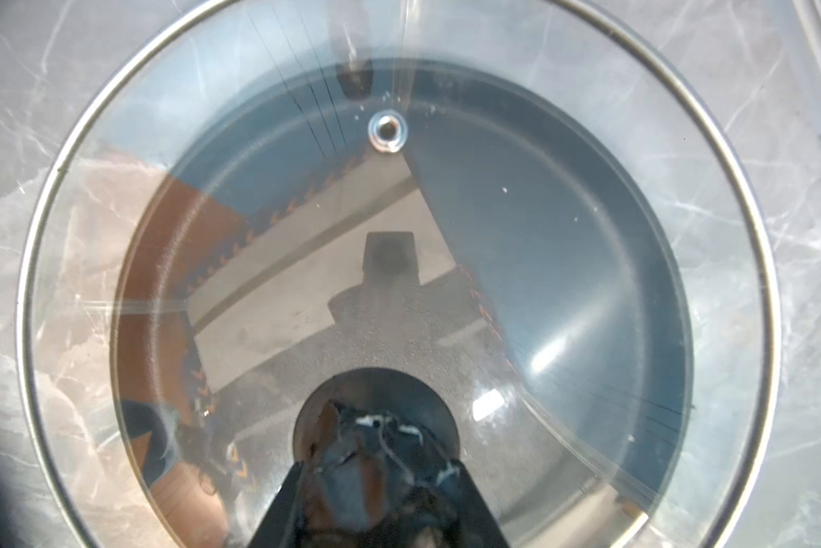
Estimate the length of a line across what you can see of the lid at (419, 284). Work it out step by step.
Physical size ≈ 36.4 cm
Opposite edges: (20, 284), (774, 284)
Size in the image = 774 - 20 = 754 px
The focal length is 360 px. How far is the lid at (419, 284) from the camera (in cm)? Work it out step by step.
Depth = focal length * physical size / size in the image = 360 * 36.4 / 754 = 17.4 cm
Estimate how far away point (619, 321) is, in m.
0.161
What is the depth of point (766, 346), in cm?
16.3
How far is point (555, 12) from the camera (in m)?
0.154
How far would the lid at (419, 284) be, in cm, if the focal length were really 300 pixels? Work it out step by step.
Depth = focal length * physical size / size in the image = 300 * 36.4 / 754 = 14.5 cm
